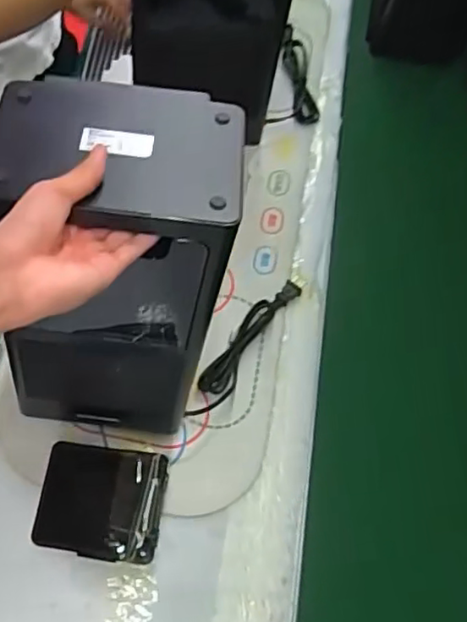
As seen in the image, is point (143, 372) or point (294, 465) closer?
point (143, 372)

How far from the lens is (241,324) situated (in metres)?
0.813

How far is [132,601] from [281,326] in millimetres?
389

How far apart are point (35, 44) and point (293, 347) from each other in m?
0.517

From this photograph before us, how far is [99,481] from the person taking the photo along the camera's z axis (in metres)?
0.658

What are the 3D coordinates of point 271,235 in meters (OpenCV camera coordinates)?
(0.049, -0.100, 0.910)

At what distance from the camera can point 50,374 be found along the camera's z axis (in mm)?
627

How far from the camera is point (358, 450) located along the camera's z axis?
1.260m

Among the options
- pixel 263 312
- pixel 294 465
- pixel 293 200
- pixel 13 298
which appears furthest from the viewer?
pixel 293 200

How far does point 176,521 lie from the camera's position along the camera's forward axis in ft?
2.301

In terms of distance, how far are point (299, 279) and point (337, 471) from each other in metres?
0.562

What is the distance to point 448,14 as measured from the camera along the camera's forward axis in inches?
39.86

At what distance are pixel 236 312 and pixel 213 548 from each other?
30.3cm

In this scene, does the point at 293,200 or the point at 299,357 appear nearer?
the point at 299,357

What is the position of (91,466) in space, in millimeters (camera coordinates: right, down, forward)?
(-159, 178, 666)

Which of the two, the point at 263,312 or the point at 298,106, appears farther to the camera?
the point at 298,106

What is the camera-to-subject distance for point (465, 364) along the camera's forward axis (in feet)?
4.031

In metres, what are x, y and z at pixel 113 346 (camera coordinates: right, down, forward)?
(-0.118, 0.037, 0.593)

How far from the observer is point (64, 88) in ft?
1.630

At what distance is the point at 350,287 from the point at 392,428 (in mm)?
287

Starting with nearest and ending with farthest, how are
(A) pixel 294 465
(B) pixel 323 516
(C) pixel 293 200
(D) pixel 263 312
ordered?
(A) pixel 294 465
(D) pixel 263 312
(C) pixel 293 200
(B) pixel 323 516

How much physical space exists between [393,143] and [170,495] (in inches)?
30.73

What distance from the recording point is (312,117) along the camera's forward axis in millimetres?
1003
